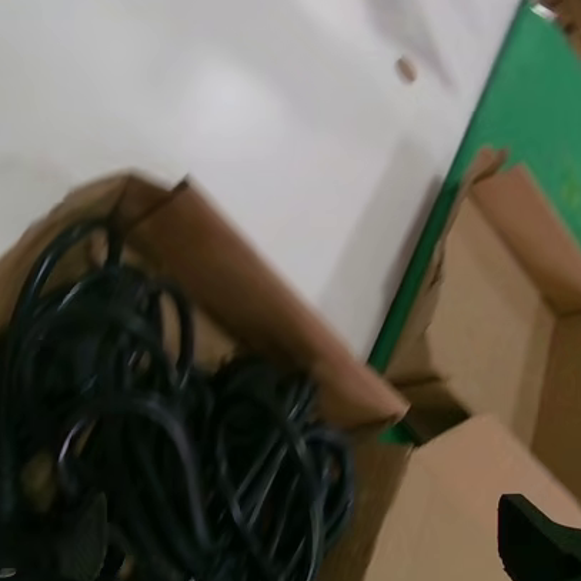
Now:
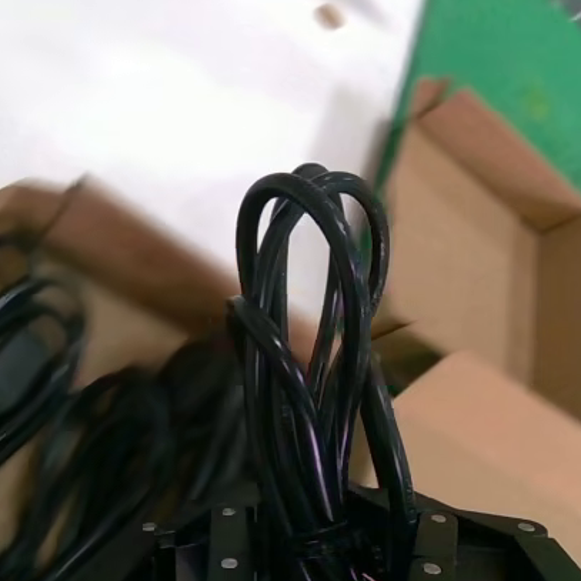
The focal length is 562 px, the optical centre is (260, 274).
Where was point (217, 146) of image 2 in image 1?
[290, 172]
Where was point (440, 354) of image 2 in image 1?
[467, 413]
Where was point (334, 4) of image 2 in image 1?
[411, 60]
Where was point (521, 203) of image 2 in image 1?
[548, 283]
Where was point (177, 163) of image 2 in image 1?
[253, 181]
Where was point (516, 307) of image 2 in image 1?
[527, 381]
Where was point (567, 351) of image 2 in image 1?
[570, 434]
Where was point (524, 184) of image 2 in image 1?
[556, 267]
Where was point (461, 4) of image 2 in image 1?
[522, 84]
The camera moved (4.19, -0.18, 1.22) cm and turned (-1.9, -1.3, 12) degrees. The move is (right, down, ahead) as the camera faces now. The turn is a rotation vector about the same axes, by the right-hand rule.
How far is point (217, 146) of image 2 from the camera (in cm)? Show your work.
Match in image 1: (290, 172)
Lens distortion: small
Corrected for the turn = (290, 172) rotated by (1.9, 1.3, -12) degrees = (279, 147)
Disparity in x = 279 − 217 = 62 px
Pixels from centre = 279 − 260 = 19 px
Depth = (focal length × move right − pixels from centre × move ahead) / disparity = (562 × 4.19 − 19 × 1.22) / 62 = (2354.78 − 23.18) / 62 = 2331.6 / 62 = 37.6 cm
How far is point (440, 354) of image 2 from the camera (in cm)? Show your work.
Match in image 1: (467, 413)
Lens distortion: small
Corrected for the turn = (467, 413) rotated by (1.9, 1.3, -12) degrees = (503, 347)
Disparity in x = 503 − 440 = 63 px
Pixels from centre = 503 − 260 = 243 px
Depth = (focal length × move right − pixels from centre × move ahead) / disparity = (562 × 4.19 − 243 × 1.22) / 63 = (2354.78 − 296.46) / 63 = 2058.32 / 63 = 32.7 cm
